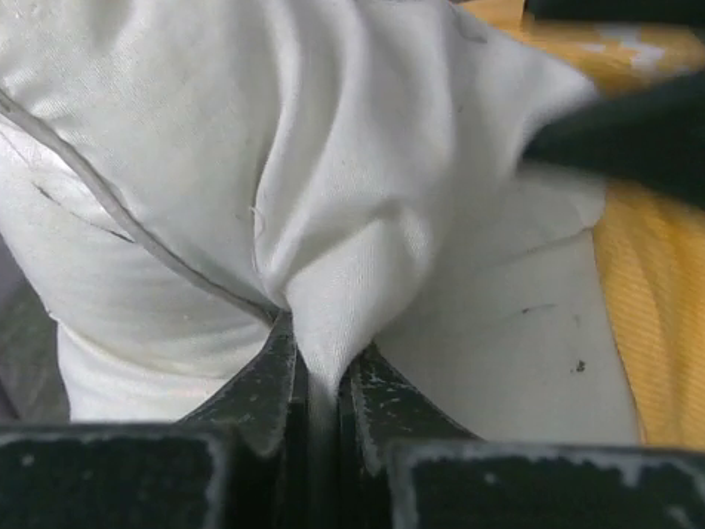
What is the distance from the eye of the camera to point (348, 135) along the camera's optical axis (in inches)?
4.45

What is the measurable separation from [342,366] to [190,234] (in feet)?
0.14

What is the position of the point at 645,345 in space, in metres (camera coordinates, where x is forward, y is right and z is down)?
(0.184, 0.091, 0.025)

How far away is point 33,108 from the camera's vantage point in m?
0.11

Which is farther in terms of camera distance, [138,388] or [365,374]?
[138,388]

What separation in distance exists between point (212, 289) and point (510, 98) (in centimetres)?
8.8

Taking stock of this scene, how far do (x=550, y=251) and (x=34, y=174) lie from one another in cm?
13.8

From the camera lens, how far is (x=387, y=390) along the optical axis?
0.297 ft

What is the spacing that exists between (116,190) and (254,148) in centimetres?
3.0

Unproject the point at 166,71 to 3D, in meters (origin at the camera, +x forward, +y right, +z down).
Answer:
(0.111, -0.036, -0.038)

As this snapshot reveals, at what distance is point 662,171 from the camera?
119mm

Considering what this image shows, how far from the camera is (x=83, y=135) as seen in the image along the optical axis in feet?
0.38

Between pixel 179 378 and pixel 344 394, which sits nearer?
pixel 344 394

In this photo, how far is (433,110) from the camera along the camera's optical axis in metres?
0.13

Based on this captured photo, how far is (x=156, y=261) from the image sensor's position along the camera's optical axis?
12.3 centimetres

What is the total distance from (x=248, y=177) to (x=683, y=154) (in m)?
0.09

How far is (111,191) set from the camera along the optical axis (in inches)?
4.64

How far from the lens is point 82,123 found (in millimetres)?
114

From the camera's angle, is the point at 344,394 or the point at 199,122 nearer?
the point at 344,394

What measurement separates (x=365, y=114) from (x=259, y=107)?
2.1 centimetres

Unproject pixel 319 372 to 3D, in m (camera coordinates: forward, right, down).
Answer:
(0.100, -0.006, 0.019)
